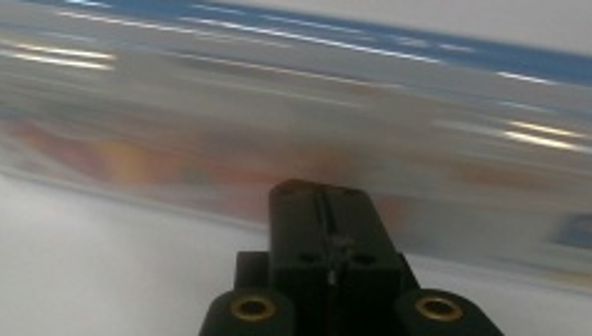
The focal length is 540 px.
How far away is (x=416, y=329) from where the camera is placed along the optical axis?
0.070m

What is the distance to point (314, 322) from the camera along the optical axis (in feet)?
0.268

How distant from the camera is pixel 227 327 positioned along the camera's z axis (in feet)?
0.227

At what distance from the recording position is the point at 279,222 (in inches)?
3.71

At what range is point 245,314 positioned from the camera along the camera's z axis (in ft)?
0.245

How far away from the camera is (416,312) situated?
7.4 centimetres

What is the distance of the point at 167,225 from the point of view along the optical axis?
142 millimetres
